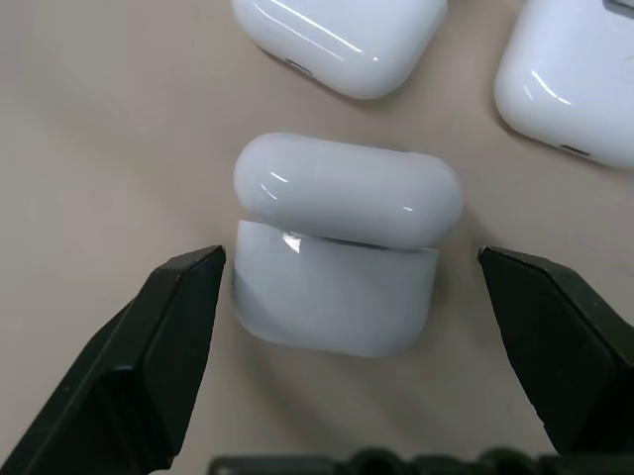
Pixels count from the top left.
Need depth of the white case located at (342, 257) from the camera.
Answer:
Somewhere near 8.8 centimetres.
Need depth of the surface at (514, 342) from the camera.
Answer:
Somewhere near 8.3 centimetres.
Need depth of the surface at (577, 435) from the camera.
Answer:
Somewhere near 6.5 centimetres.
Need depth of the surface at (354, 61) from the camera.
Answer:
Somewhere near 9.2 centimetres.
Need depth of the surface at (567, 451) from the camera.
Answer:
Somewhere near 6.6 centimetres.
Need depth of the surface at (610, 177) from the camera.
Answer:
Somewhere near 10.5 centimetres.
